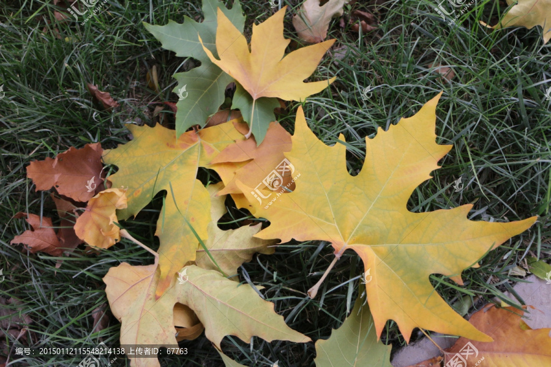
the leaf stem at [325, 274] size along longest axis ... 1.8 inches
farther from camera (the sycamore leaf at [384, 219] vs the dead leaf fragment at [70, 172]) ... the dead leaf fragment
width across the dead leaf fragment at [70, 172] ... 1.6 inches
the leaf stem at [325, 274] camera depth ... 14.9 inches
